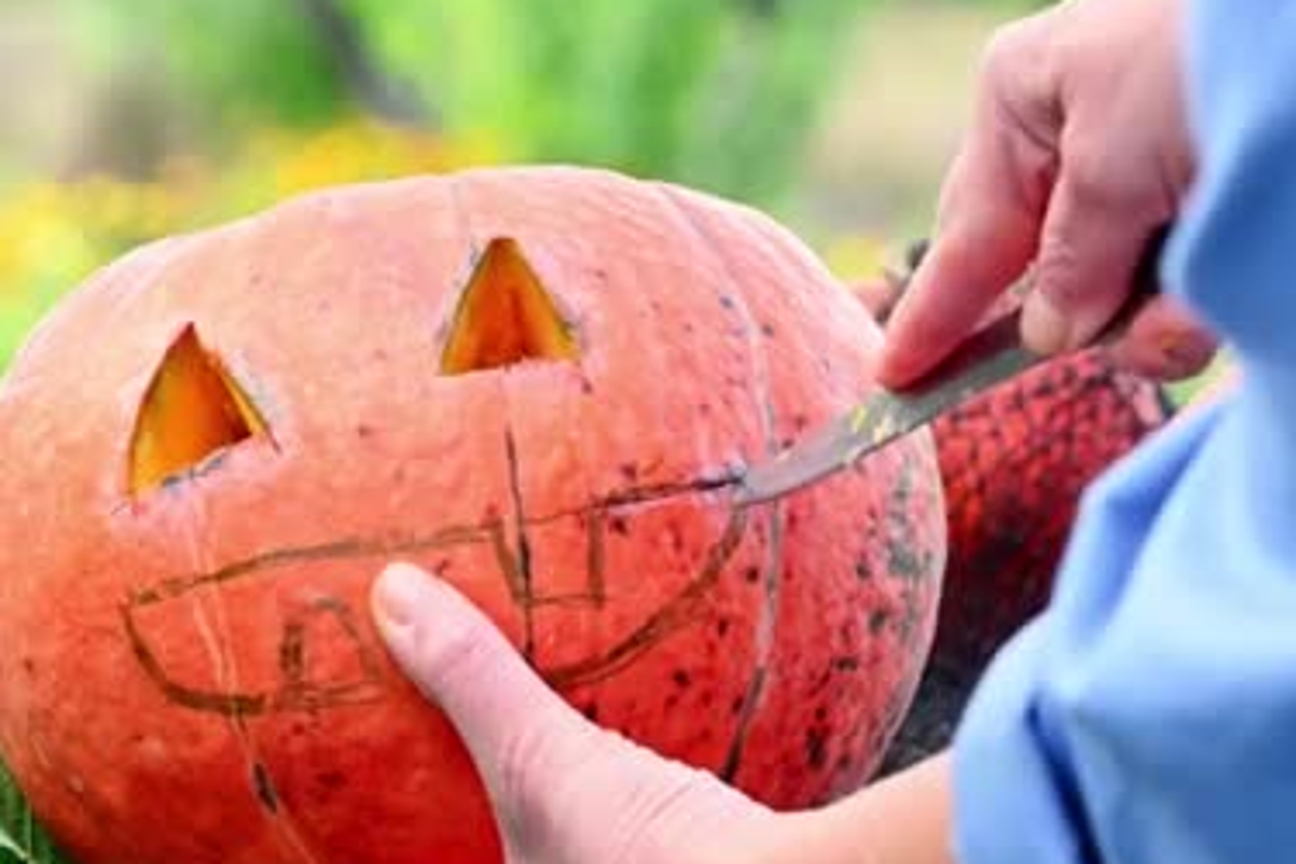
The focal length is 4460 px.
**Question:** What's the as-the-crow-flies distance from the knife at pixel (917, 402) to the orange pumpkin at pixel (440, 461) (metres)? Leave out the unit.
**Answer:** 0.130

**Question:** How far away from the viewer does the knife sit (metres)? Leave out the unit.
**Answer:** 1.183

